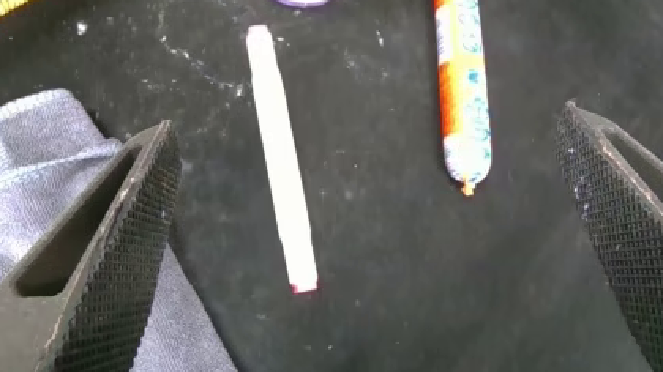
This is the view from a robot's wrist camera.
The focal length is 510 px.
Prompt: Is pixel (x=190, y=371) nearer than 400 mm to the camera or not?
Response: yes

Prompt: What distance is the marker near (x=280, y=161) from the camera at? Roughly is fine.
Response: 278 mm

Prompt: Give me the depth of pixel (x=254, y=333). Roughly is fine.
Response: 261 mm

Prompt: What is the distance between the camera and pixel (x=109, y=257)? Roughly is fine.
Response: 84 mm

